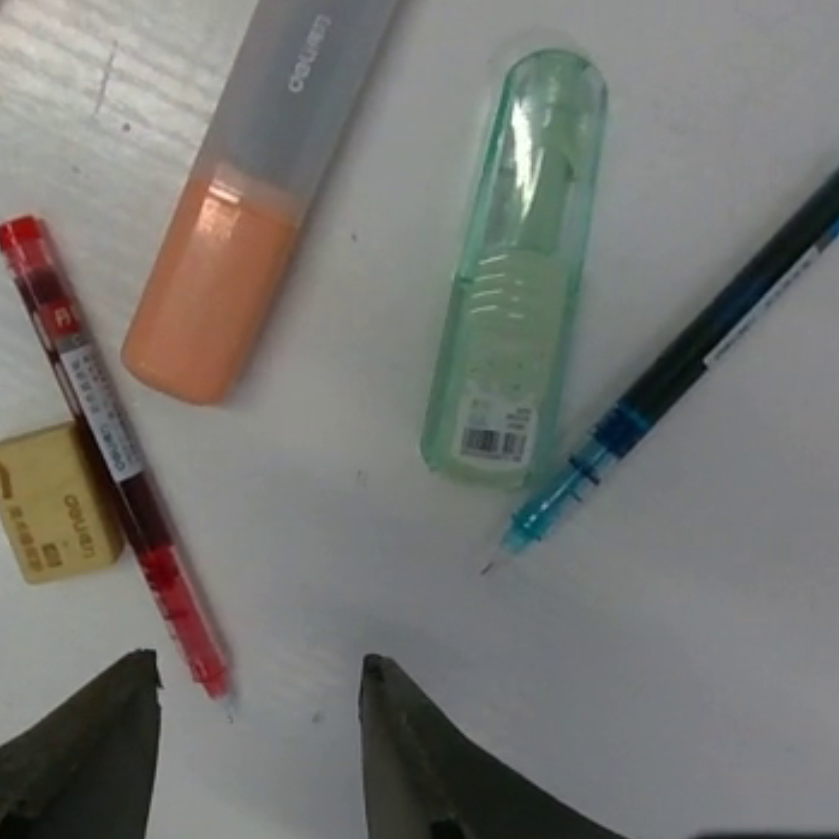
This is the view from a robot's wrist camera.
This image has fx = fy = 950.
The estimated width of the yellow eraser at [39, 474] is 2.3cm.
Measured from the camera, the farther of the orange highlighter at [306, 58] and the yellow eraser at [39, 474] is the yellow eraser.
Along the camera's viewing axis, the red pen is 19.3cm out.
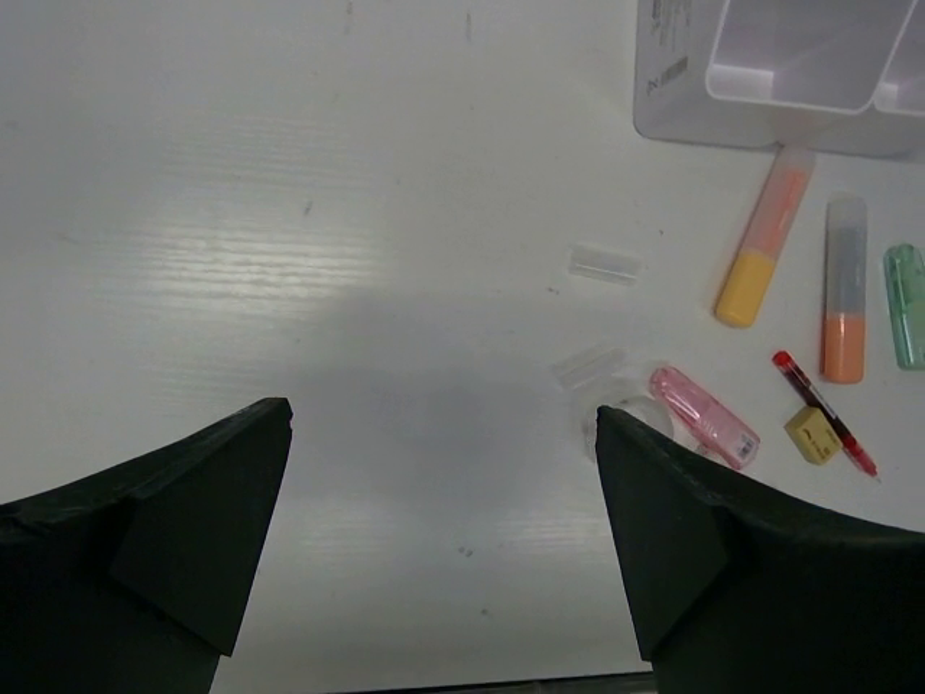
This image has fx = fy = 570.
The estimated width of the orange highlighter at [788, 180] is 2.3cm.
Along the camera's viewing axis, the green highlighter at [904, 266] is 36.7cm out.
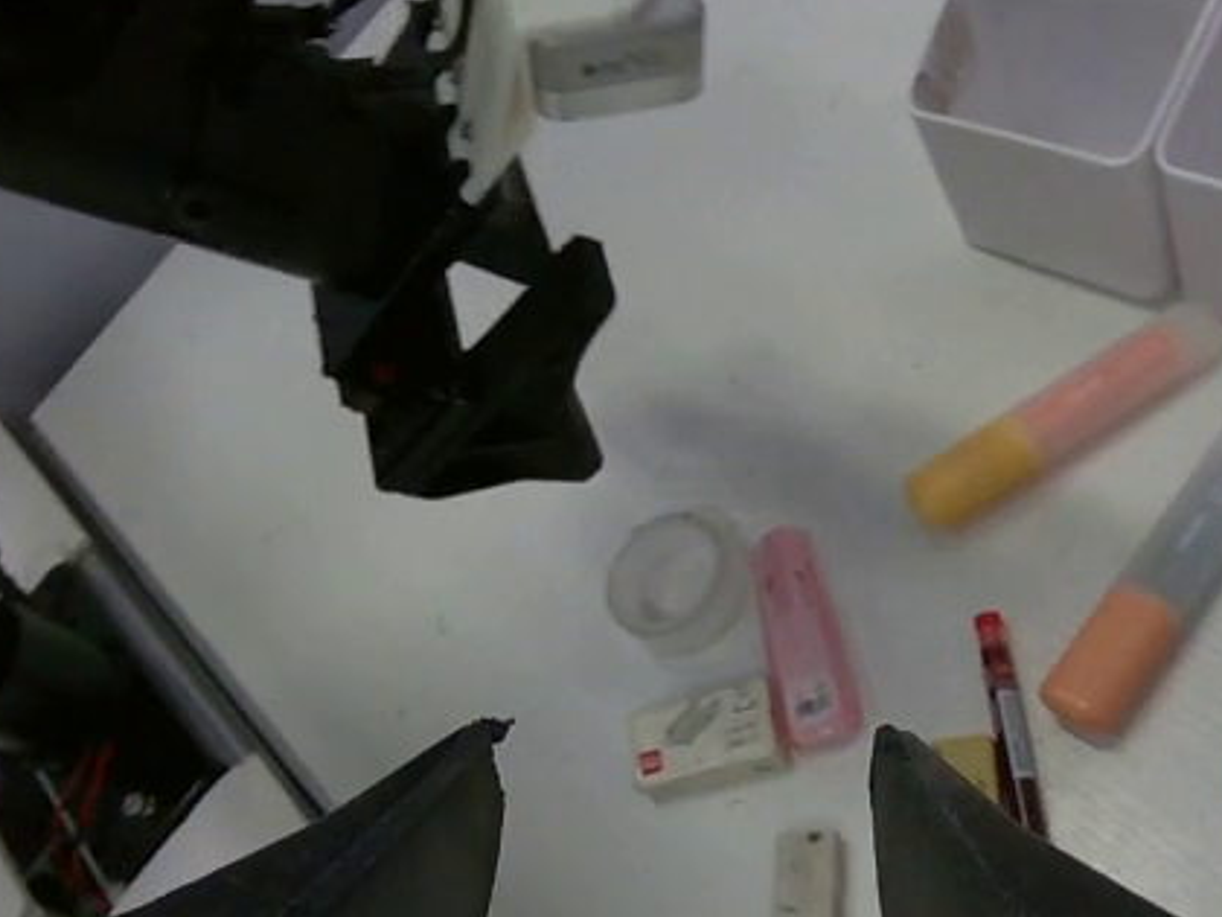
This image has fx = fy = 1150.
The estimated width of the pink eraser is 2.7cm.
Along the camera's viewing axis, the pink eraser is 39.0cm out.
